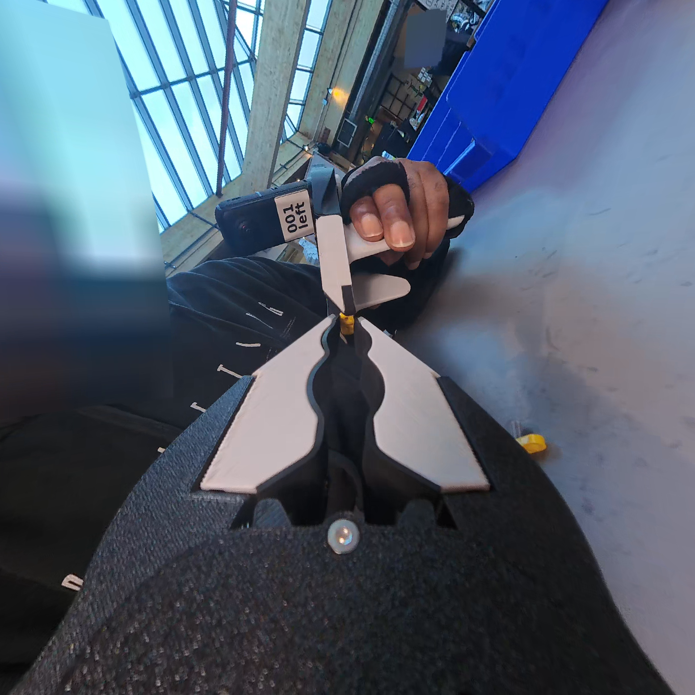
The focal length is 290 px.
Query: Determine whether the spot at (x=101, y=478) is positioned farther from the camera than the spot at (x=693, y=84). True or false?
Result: true
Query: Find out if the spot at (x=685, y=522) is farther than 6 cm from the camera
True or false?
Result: true
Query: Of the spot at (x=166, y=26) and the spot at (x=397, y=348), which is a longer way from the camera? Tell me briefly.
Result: the spot at (x=166, y=26)
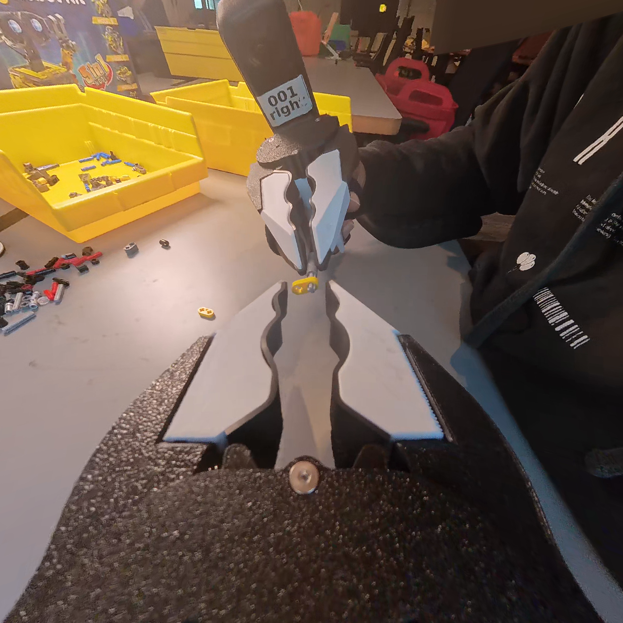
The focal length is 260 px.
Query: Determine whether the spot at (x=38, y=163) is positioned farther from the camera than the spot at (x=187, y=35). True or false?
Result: false
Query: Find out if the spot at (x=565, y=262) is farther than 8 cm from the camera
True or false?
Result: true
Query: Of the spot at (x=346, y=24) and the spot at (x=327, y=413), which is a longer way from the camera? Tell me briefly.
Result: the spot at (x=346, y=24)
